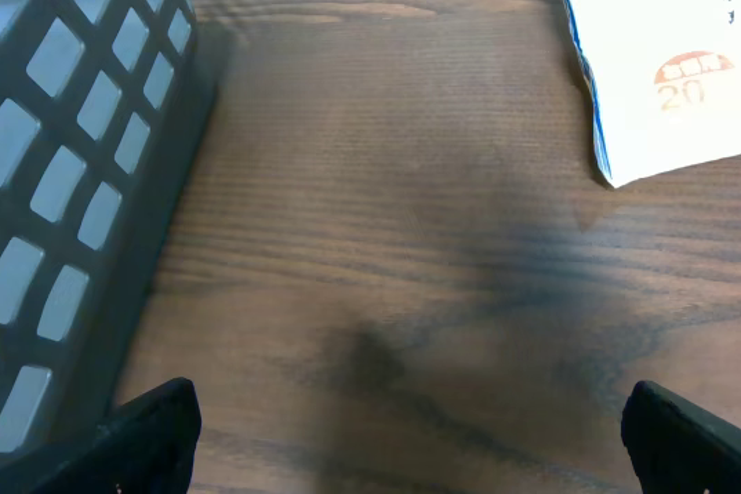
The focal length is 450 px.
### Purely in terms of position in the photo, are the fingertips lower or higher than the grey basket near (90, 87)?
lower

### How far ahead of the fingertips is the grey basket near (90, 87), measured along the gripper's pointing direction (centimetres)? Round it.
10

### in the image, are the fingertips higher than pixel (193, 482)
yes

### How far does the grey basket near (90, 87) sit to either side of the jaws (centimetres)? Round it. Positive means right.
-11

